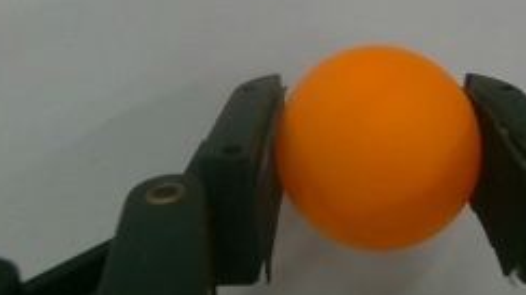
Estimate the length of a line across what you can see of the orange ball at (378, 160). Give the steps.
True size ≈ 3.4 cm
Endpoints: (378, 46), (378, 248)
Size in the image = 248 - 46 = 202 px
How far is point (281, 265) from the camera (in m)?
0.12
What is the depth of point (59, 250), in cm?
11.2
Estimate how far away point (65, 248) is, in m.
0.11
